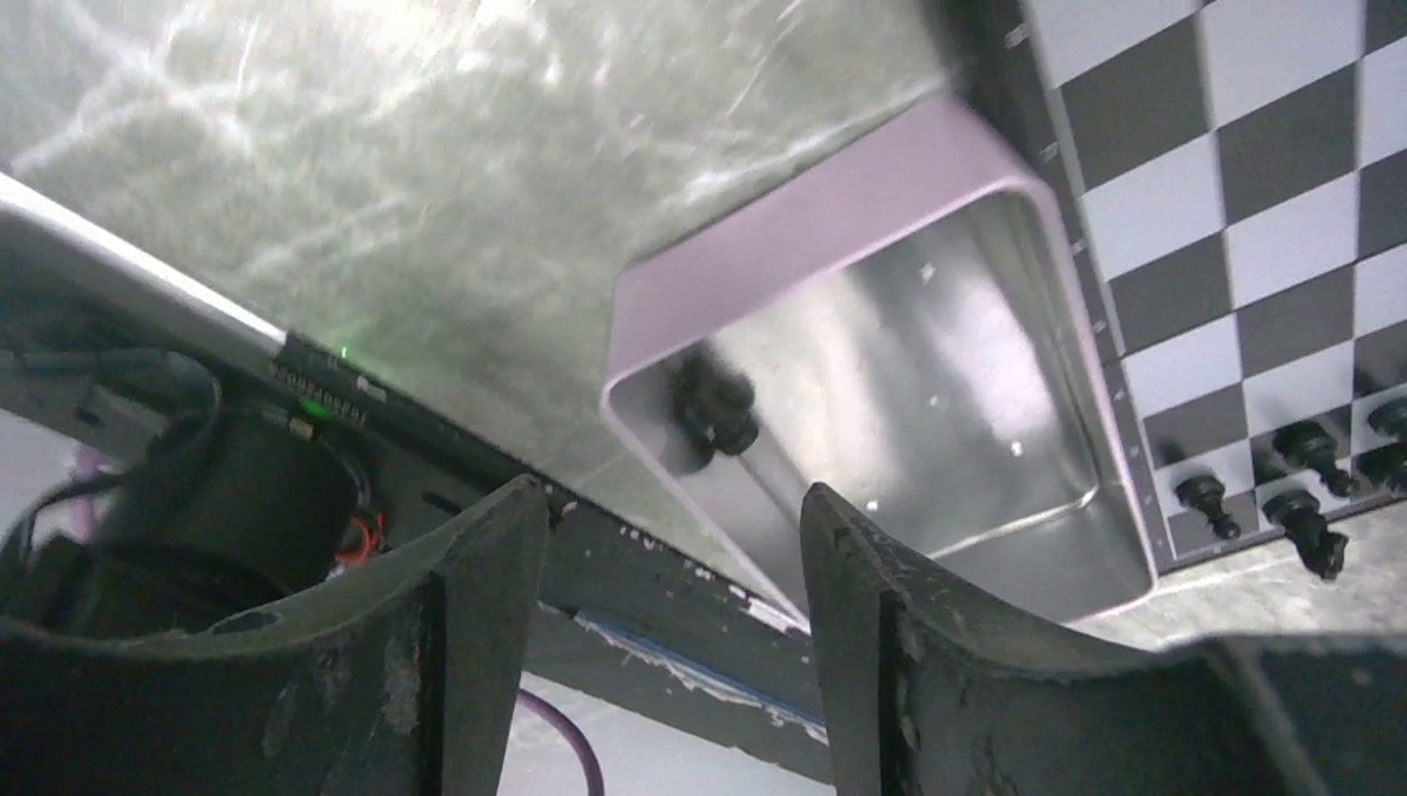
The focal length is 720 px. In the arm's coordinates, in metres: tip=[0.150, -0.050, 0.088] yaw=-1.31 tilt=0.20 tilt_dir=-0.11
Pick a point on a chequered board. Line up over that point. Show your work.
Chequered board: at (1228, 100)
Going straight down, the gripper lands at: (662, 276)
Offset right in the picture ≈ 0.137 m
Offset up in the picture ≈ 0.057 m
Picture right, in the arm's axes = (cos(yaw), sin(yaw)) = (cos(-1.31), sin(-1.31)) = (0.258, -0.966)
Picture up, in the arm's axes = (-sin(yaw), cos(yaw)) = (0.966, 0.258)
Move = offset right × picture right + offset up × picture up = 0.137 × (0.258, -0.966) + 0.057 × (0.966, 0.258) = (0.090, -0.118) m
Goal = tip + move = (0.150, -0.050) + (0.090, -0.118) = (0.240, -0.168) m
Distance to move = √(0.090² + (-0.118)²) = 0.148 m
Already lined up (within 0.02 m)? 0.148 ≥ 0.02, so no
